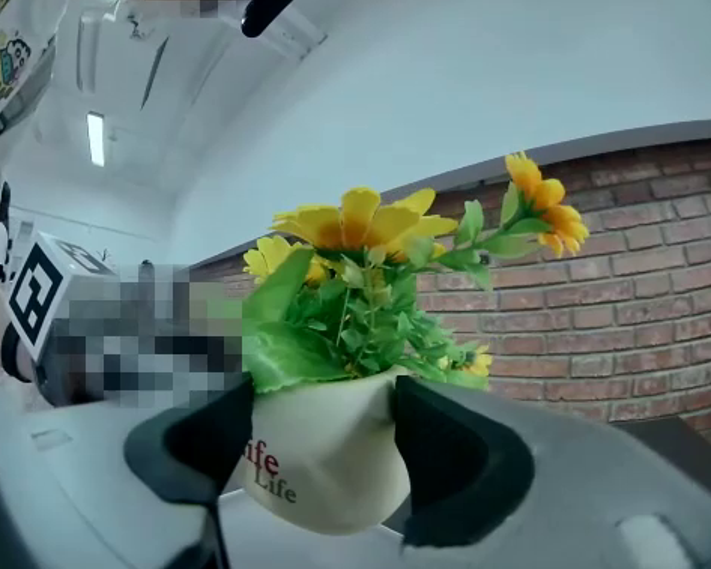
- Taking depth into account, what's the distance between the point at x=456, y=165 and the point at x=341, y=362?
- The distance is about 62.5 centimeters.
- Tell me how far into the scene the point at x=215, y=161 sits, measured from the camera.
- Somewhere near 188.1 centimeters.
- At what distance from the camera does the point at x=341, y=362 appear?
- About 9.9 centimeters.
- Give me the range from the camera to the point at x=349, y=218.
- 9.3 centimeters or so.
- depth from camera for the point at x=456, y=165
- It's roughly 54.2 centimeters from the lens.
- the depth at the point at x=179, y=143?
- I'd estimate 205.9 centimeters.
